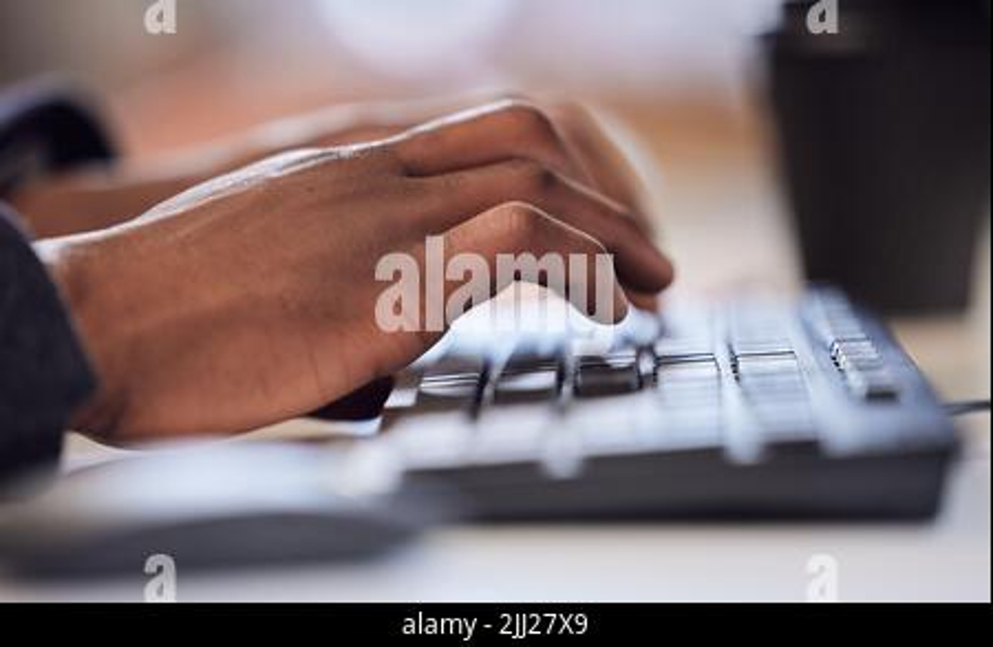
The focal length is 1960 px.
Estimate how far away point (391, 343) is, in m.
0.542
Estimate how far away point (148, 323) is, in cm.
53.2
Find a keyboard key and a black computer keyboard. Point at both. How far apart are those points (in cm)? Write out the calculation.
Keyboard key: at (607, 376), depth ≈ 54.1 cm
Black computer keyboard: at (680, 418), depth ≈ 50.0 cm
Gap in the image plane ≈ 1.9 cm
Depth gap = 54.1 - 50.0 = 4.1 cm
Straight-line distance = √(gap in the image plane² + depth gap²) = √(1.9² + 4.1²) = 4.5 cm
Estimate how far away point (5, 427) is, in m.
0.505
